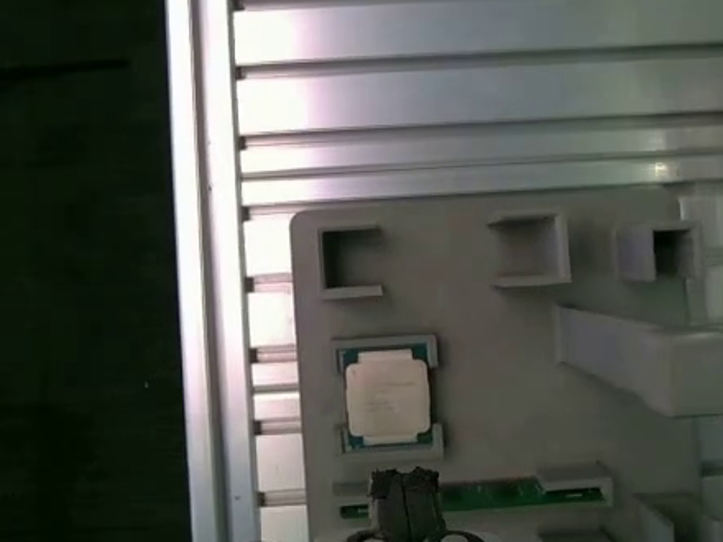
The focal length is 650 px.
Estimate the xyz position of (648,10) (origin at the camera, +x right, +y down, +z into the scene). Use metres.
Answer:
(0.164, -0.149, 0.363)

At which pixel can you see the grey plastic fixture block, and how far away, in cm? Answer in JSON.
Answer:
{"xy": [498, 362], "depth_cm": 36.0}

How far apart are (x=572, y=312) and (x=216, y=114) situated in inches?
8.71

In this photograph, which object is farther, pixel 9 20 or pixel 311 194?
pixel 9 20

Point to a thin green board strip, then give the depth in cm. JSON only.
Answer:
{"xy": [523, 498], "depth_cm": 34.3}

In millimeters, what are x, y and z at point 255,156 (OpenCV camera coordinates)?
(-60, -65, 365)

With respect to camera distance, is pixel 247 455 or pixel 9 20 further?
pixel 9 20

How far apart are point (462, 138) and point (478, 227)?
52 millimetres

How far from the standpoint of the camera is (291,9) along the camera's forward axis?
1.192ft

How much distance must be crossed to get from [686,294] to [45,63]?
1201mm

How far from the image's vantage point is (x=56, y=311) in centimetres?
120.4

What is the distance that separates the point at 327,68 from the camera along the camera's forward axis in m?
0.36

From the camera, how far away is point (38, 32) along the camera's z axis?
119.2cm

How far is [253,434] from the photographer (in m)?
0.37

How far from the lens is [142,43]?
118.8 centimetres

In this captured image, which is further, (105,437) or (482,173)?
(105,437)

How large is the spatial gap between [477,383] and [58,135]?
3.580 ft

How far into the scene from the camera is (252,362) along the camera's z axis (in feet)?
1.21

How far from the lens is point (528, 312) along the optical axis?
1.181 feet
